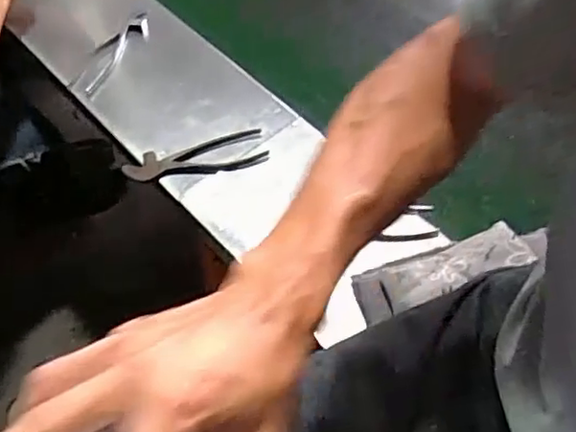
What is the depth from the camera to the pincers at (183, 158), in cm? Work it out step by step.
Edge pixels: (130, 179), (267, 150)
Actual size across the line of sight: about 19.3 cm
Apparent size = sqrt((267 - 130)^2 + (179 - 150)^2) = 140 px
Focal length: about 640 px
Distance from the camera = focal length * actual size / apparent size = 640 * 19.3 / 140 = 88.2 cm
